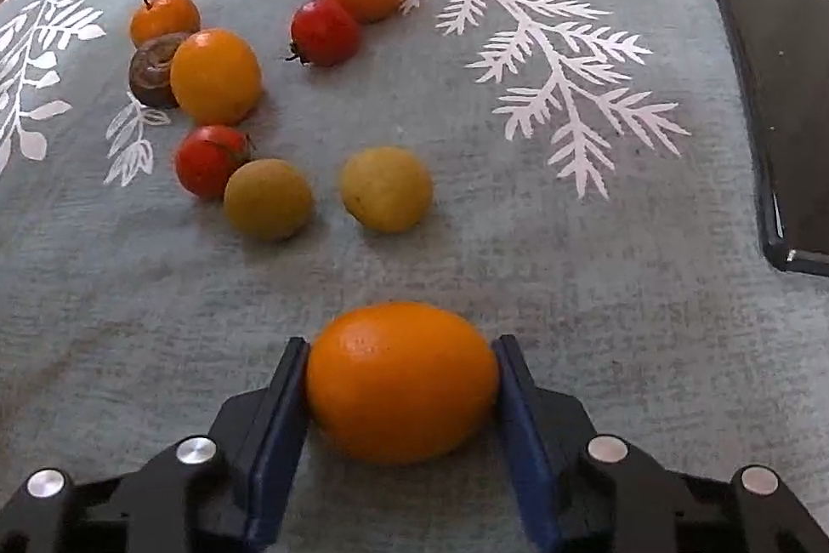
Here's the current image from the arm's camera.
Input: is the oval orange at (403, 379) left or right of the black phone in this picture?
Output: left
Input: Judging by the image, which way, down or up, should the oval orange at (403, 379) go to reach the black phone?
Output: up
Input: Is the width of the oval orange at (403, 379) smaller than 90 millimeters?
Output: yes
